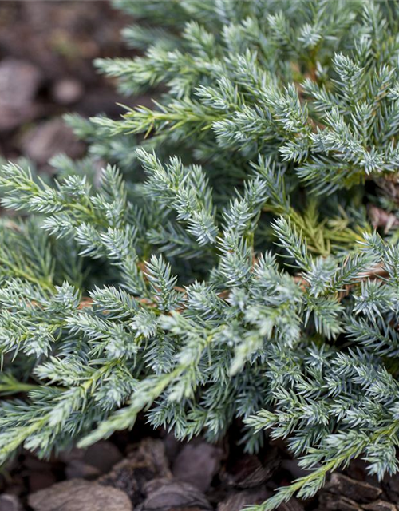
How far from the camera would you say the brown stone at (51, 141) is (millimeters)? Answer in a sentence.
Looking through the camera, the brown stone at (51, 141) is about 465 millimeters away.
